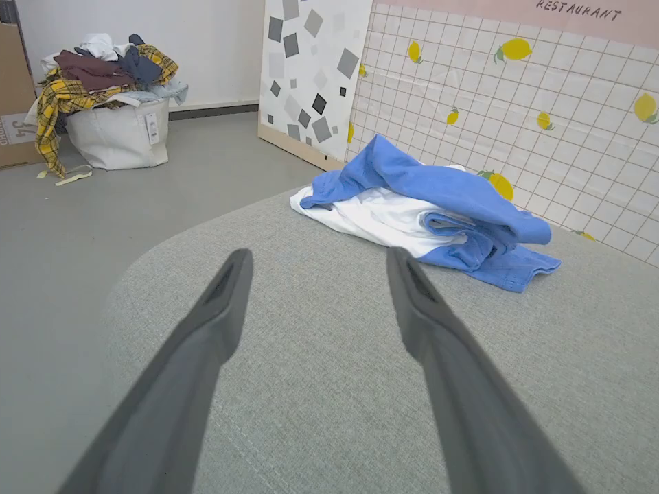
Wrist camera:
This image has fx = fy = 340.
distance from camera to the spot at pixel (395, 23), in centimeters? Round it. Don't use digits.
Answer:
one hundred centimetres
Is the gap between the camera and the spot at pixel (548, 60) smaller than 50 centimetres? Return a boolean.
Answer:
false
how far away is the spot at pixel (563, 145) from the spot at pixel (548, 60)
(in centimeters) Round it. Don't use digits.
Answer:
twenty-one centimetres
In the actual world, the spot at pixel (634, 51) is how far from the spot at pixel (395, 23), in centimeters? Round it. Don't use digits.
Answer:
sixty centimetres
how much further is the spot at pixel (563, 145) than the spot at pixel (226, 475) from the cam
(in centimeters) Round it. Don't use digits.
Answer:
sixty-six centimetres
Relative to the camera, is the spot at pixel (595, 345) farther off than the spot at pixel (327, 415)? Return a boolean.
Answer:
true
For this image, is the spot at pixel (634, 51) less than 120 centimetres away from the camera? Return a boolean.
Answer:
true
